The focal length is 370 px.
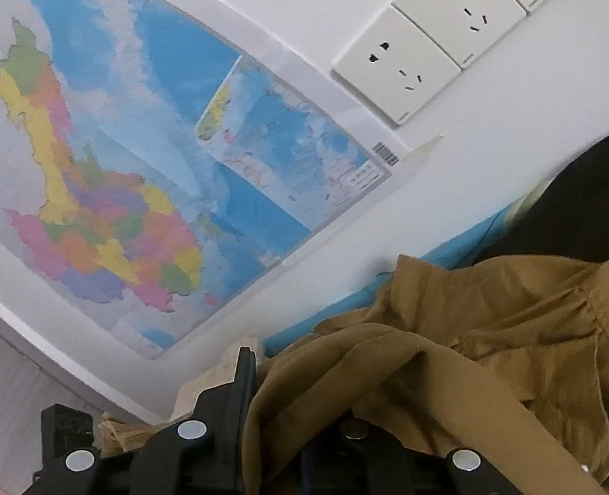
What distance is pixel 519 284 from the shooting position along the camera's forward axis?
24.0 centimetres

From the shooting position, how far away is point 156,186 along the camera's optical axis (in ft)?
1.517

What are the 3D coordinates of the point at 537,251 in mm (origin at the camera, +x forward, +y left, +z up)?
(261, -195, 0)

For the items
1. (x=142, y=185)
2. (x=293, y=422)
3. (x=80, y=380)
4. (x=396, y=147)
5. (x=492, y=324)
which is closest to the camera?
(x=293, y=422)

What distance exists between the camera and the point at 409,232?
1.324 feet

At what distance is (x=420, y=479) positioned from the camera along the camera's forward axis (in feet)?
0.215

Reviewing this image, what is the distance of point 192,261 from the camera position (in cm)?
55.6

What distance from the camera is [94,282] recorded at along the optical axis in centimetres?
72.9

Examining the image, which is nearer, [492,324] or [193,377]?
[492,324]

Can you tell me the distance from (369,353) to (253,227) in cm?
39.3

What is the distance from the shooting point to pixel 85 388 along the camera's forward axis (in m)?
1.407

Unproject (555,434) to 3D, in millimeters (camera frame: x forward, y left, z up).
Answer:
(159, -153, -105)

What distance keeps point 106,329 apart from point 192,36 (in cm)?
88.1

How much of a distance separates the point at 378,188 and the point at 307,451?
330 millimetres

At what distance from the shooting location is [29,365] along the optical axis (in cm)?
128.8

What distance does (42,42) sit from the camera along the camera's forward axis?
0.328 meters

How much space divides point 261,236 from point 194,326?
34.3 cm

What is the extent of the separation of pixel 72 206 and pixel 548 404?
69.4 centimetres

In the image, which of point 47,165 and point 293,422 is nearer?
point 293,422

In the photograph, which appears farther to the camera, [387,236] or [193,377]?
[193,377]

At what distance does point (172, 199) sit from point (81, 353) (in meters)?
1.160

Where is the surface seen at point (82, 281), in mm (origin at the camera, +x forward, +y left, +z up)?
(752, 522, -74)

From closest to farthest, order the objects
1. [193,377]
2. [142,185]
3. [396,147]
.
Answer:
1. [396,147]
2. [142,185]
3. [193,377]
